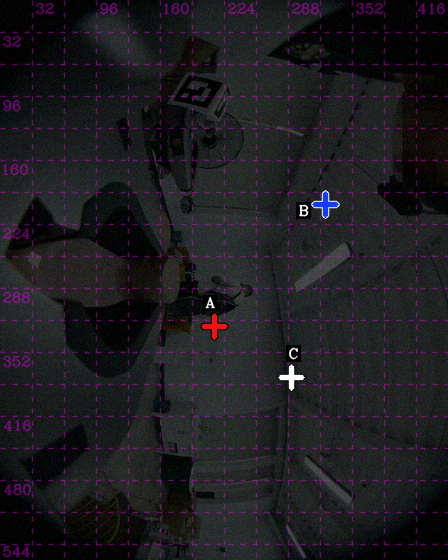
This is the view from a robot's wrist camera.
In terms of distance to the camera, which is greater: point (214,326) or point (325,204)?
point (214,326)
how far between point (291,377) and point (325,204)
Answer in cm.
353
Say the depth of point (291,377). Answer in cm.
239
